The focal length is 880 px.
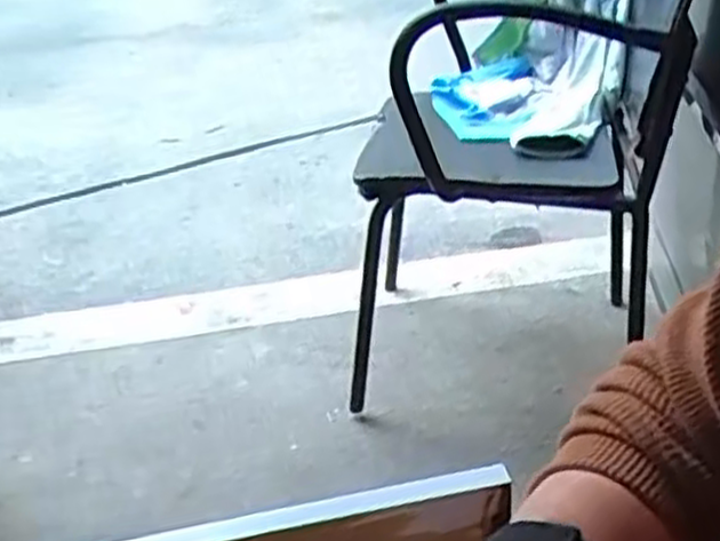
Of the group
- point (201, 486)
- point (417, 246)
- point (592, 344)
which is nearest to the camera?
point (201, 486)

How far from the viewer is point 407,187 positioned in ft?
4.157

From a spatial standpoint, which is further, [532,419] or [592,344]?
[592,344]

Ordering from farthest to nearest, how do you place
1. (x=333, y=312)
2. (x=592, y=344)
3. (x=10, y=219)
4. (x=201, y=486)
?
(x=10, y=219), (x=333, y=312), (x=592, y=344), (x=201, y=486)

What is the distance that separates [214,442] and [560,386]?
603mm

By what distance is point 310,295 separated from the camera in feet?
6.060

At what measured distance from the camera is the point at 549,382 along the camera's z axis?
5.071ft

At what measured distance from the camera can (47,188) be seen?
2394 millimetres

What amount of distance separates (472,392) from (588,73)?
23.16 inches

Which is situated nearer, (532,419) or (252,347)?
(532,419)

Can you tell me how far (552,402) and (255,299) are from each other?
66.4 centimetres

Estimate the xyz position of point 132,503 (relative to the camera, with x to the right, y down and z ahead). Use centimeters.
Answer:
(-35.1, 36.0, 138.8)

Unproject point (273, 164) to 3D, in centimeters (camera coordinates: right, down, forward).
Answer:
(-23.6, -29.3, 242.6)

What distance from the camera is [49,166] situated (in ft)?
8.092

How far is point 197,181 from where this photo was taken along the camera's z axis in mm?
2350

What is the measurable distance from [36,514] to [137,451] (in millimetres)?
173

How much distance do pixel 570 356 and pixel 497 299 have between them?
0.819 feet

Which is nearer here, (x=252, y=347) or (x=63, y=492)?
(x=63, y=492)

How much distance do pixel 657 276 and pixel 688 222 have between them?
118 millimetres

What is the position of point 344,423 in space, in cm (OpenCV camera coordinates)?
(-2.5, 25.4, 146.8)

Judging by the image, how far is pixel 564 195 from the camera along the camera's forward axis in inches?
50.49

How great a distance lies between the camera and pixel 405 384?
1.579 m

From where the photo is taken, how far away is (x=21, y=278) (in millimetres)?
1947
